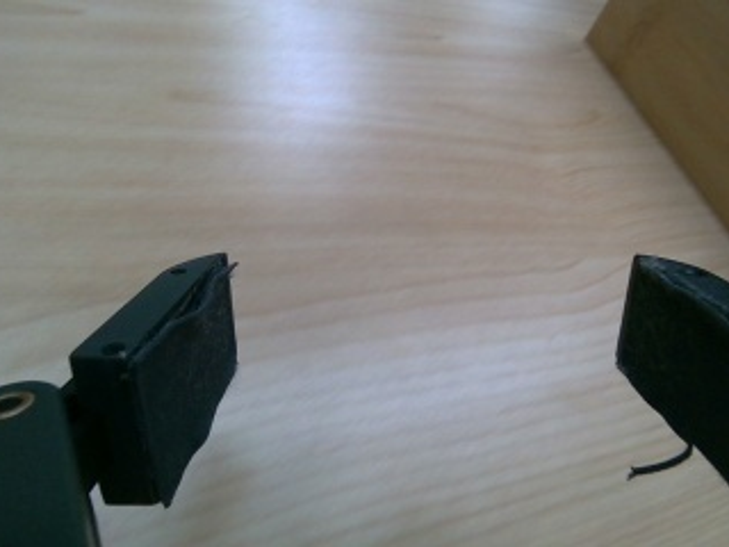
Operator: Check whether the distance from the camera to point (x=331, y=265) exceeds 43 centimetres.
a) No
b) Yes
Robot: a
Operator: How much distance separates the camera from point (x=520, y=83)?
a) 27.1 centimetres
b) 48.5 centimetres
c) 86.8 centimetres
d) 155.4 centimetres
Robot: a
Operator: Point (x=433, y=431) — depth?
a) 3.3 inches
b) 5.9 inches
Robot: b
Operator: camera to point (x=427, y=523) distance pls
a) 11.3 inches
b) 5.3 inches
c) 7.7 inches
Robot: b
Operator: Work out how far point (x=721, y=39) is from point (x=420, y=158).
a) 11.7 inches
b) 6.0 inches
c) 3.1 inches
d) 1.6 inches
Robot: b
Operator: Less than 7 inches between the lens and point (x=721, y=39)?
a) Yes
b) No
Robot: b
